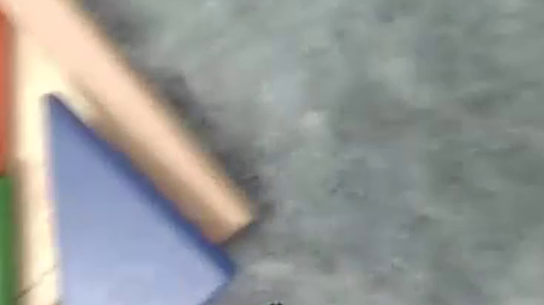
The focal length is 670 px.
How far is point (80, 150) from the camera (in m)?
0.130
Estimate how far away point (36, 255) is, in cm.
14.7
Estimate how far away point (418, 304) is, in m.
0.148
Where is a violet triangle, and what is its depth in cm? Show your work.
Position in the image: (120, 259)
Edges: (57, 258), (212, 244)
Span in pixels = sqrt((212 - 57)^2 + (258 - 244)^2) = 156 px
Actual span: about 3.1 cm
Distance = focal length * actual span / span in pixels = 670 * 3.1 / 156 = 13.3 cm
